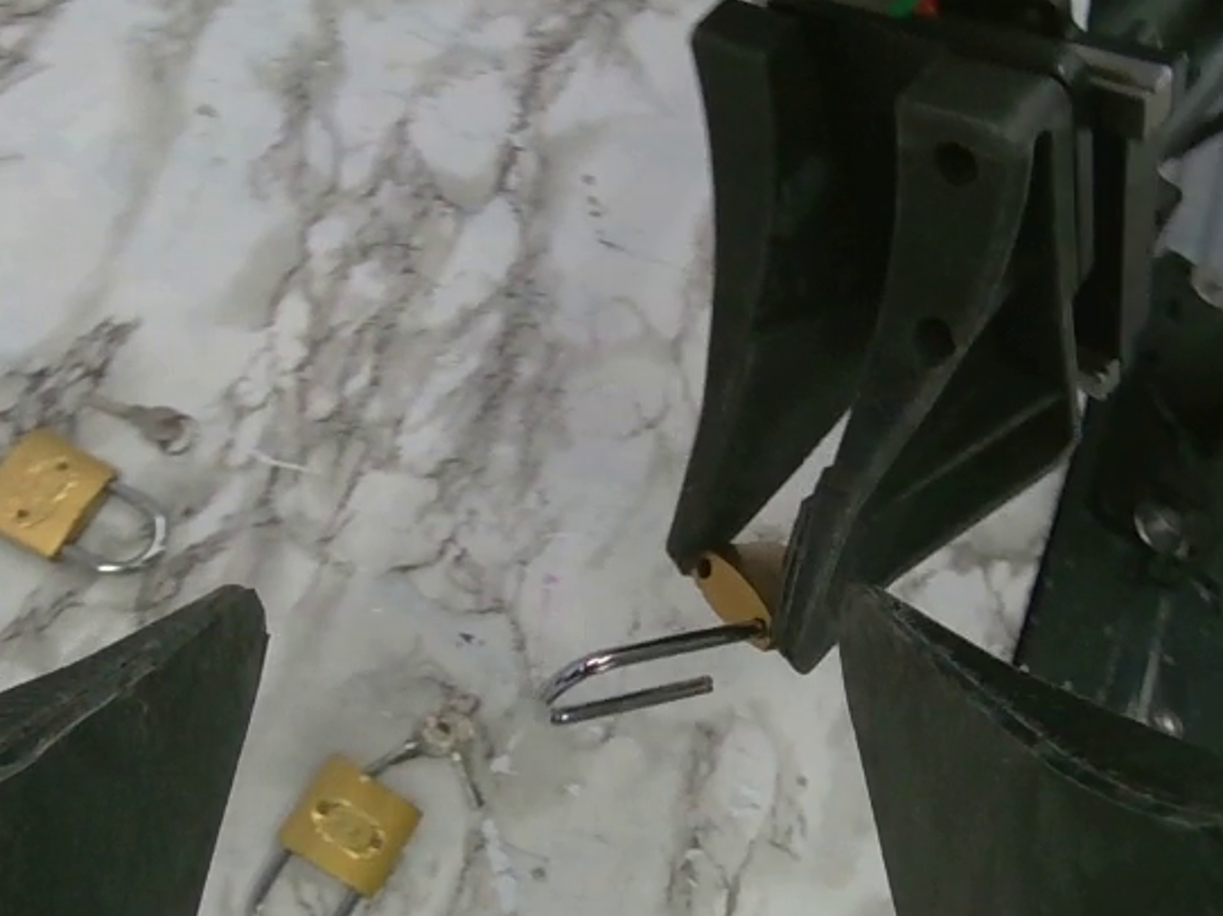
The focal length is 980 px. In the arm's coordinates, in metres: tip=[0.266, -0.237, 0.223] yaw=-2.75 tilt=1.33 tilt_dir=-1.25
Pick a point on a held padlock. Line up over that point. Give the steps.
Held padlock: pixel (732, 592)
Spot straight below the gripper: (397, 793)
Gap right in the image: about 0.058 m
Gap up in the image: about 0.027 m
Image right, in the arm's axes = (cos(yaw), sin(yaw)) = (cos(-2.75), sin(-2.75)) = (-0.924, -0.382)
Image up, in the arm's axes = (-sin(yaw), cos(yaw)) = (0.382, -0.924)
Move = gap right * image right + gap up * image up = 0.058 * (-0.924, -0.382) + 0.027 * (0.382, -0.924) = (-0.043, -0.047) m
New position = tip + move = (0.266, -0.237) + (-0.043, -0.047) = (0.223, -0.284) m
Length of the move = sqrt((-0.043)^2 + (-0.047)^2) = 0.064 m
Lined up before the move (within 0.02 m)? 0.064 >= 0.02, so no
